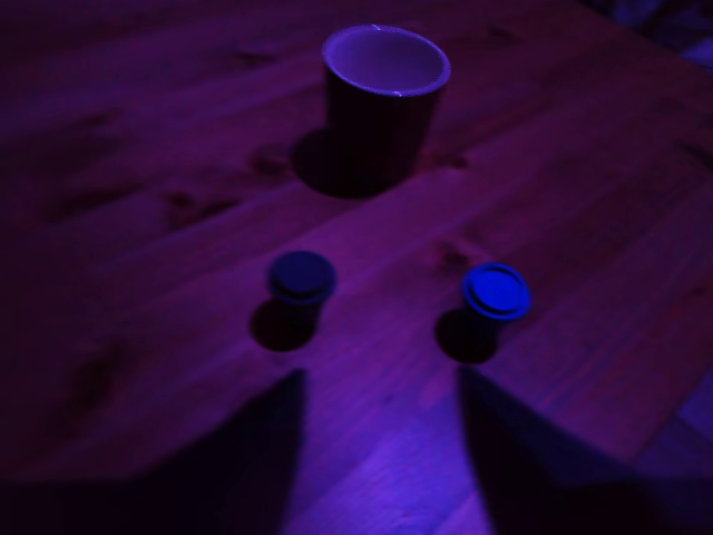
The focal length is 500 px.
**Question:** Taking image rows numbered from the top, is the row of the cup minus the row of the blue capsule at (496, 299) negative or positive?
**Answer:** negative

**Question:** Between the blue capsule at (496, 299) and the cup, which would min() with key set to pixel x return, the blue capsule at (496, 299) or the cup?
**Answer:** the cup

**Question:** To tow the blue capsule at (496, 299) over to the cup, which way should the robot drag it, right or left?
**Answer:** left

**Question:** Sorting by position in the frame with the highest in the image listed first, which of the dark capsule at (302, 284) or the cup comes first?
**Answer:** the cup

